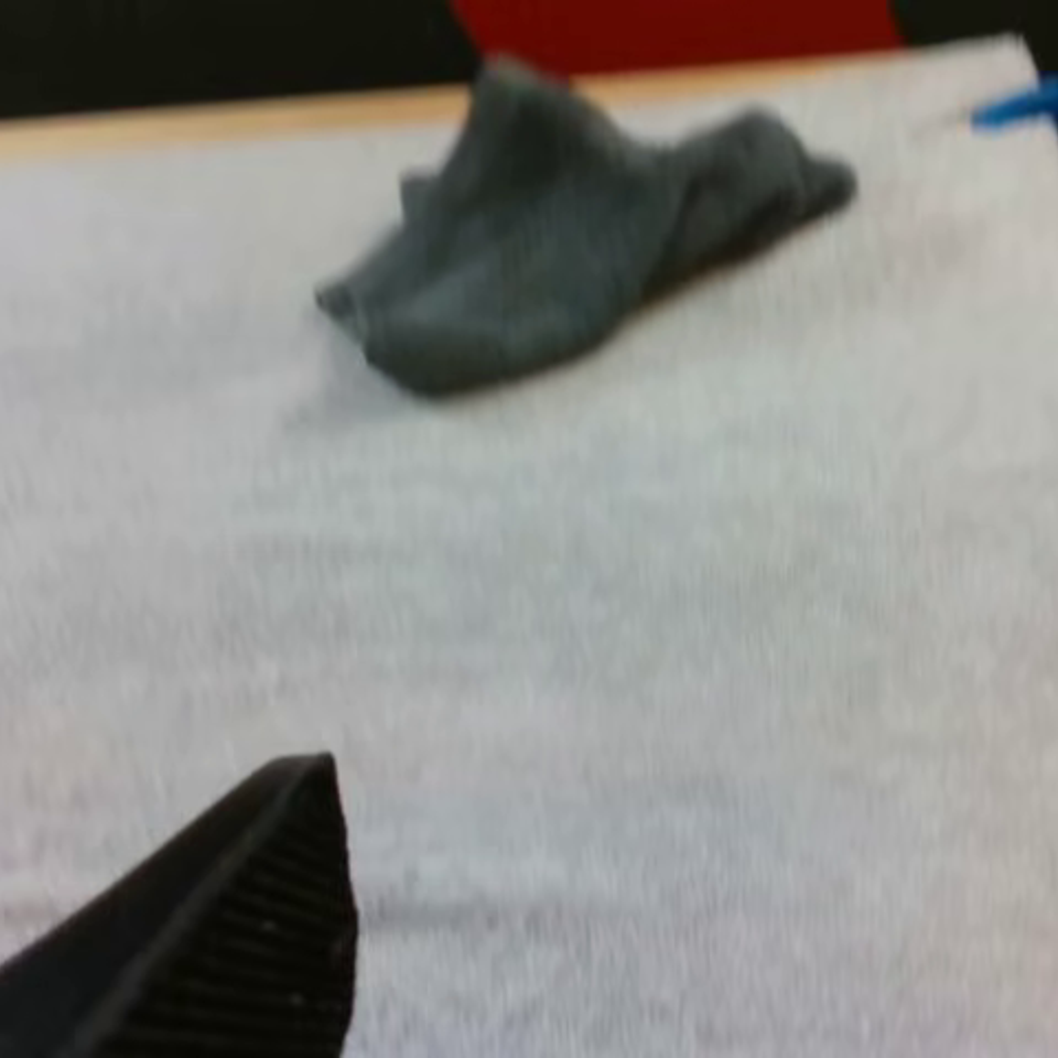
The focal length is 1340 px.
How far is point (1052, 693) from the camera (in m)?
0.399
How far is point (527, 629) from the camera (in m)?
0.440
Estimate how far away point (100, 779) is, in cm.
41.6
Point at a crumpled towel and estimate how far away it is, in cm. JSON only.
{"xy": [567, 232], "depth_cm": 53.0}
